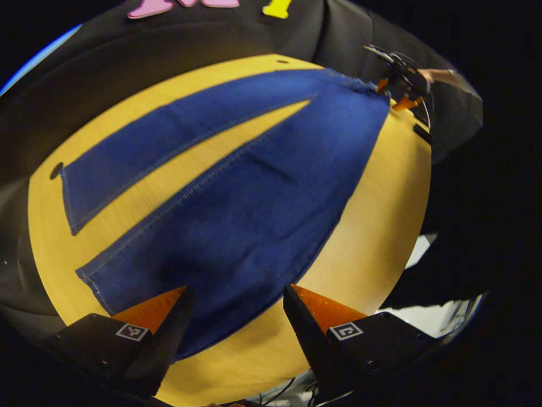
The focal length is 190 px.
**Question:** Please tell me the depth of the spot at pixel (126, 249) as seen from the camera. I need it in millimetres.
**Answer:** About 162 mm.

**Question:** I want to know how far the spot at pixel (275, 298) is from the camera. I need it in millimetres.
**Answer:** About 173 mm.

**Question:** Please report the distance between the lens and the spot at pixel (292, 299). I need it in millimetres.
**Answer:** About 122 mm.

**Question:** does the camera sit more than 600 mm from the yellow wooden table at (376, 214)
**Answer:** No.

**Question:** If I'm looking through this camera, how far away is the spot at pixel (346, 98) (millimetres)?
**Answer:** About 370 mm.

